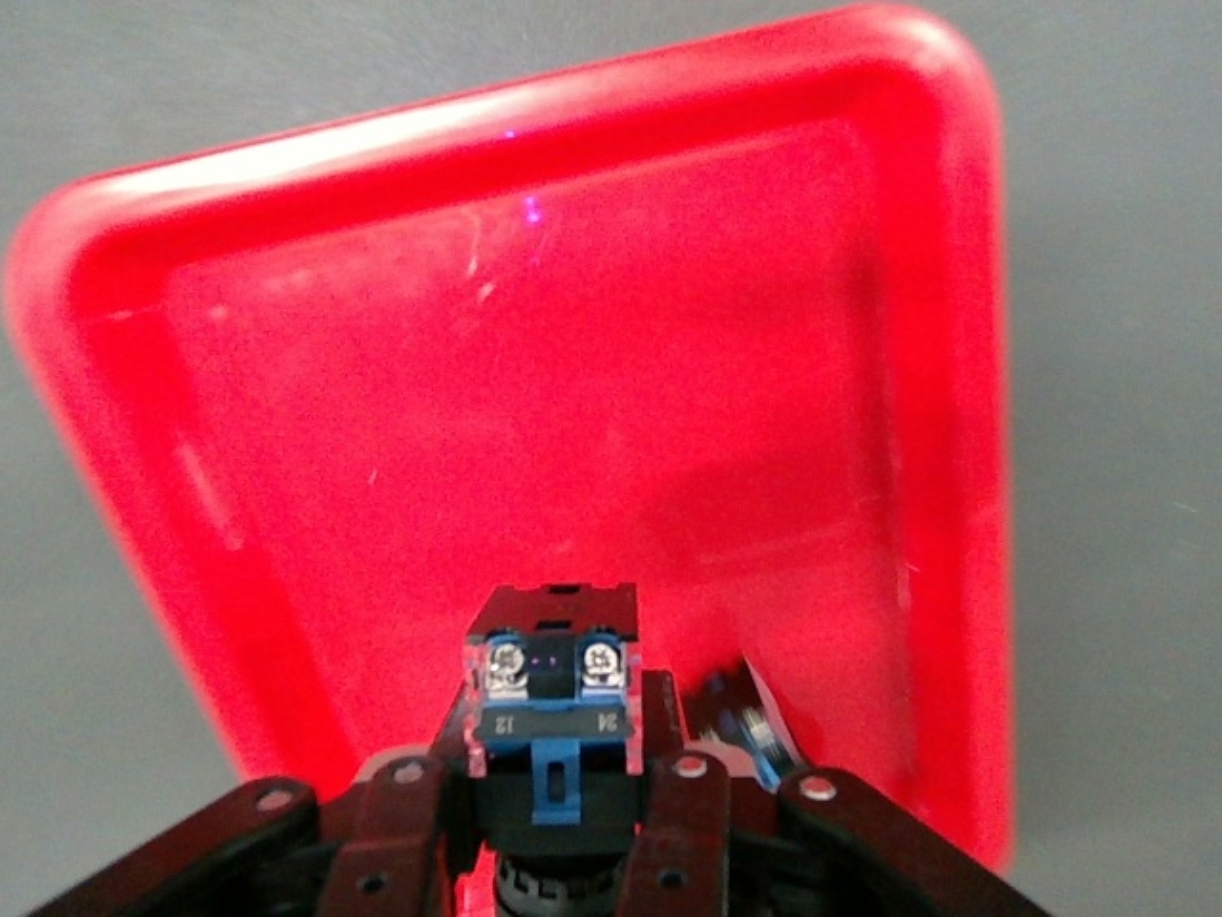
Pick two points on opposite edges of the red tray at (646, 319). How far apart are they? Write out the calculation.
Actual span ≈ 27.0 cm
Edge pixels: (74, 454), (1000, 433)
Span in the image = √((1000 − 74)² + (454 − 433)²) = 926 px
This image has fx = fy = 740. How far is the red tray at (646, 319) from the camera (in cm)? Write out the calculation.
Depth = focal length × actual span / span in the image = 740 × 27.0 / 926 = 21.6 cm
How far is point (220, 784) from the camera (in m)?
0.28
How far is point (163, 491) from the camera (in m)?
0.22
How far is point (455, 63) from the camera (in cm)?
20.2
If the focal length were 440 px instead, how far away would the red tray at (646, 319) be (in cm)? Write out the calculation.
Depth = focal length × actual span / span in the image = 440 × 27.0 / 926 = 12.8 cm
